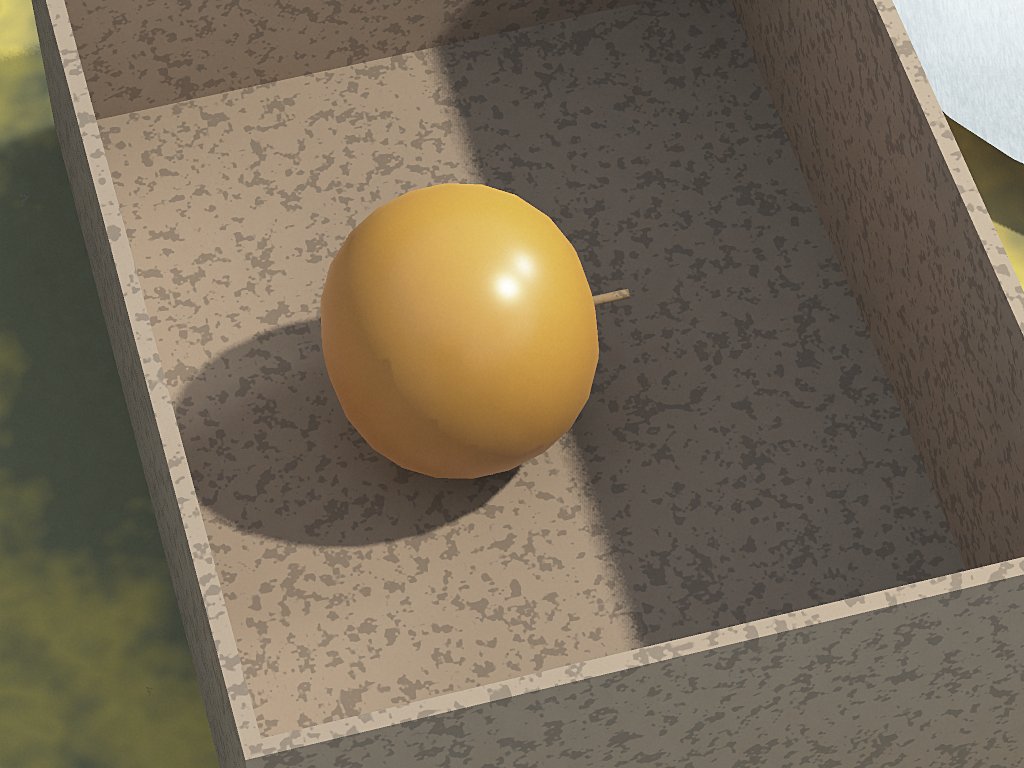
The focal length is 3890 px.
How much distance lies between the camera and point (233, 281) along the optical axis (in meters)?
1.057

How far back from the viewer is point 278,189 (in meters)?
1.077

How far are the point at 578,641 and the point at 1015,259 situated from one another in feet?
0.568

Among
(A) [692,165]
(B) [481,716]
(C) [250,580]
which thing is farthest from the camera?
(A) [692,165]

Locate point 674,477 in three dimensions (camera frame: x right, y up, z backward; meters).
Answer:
(0.042, -0.024, -1.011)

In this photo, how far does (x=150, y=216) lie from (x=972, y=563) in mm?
251

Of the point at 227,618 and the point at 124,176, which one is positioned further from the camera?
the point at 124,176

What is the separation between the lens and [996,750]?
0.901 m

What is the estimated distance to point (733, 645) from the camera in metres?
0.838

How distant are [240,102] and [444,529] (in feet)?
0.529

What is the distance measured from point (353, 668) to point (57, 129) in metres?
0.198

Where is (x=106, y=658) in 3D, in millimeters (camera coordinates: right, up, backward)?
(-103, -70, -986)

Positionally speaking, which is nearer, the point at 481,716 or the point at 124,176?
the point at 481,716

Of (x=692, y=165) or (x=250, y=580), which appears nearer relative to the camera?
(x=250, y=580)

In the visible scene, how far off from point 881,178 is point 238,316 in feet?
0.597

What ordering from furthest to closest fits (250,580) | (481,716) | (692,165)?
(692,165), (250,580), (481,716)

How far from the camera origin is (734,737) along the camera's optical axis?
0.867m

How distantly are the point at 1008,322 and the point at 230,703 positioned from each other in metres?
0.204

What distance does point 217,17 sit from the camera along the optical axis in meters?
1.076

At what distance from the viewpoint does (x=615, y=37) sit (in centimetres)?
110.8

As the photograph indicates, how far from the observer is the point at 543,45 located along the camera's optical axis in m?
1.107

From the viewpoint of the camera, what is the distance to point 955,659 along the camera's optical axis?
2.842 feet

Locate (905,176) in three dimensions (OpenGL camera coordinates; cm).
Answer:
(9.7, 5.1, -96.2)
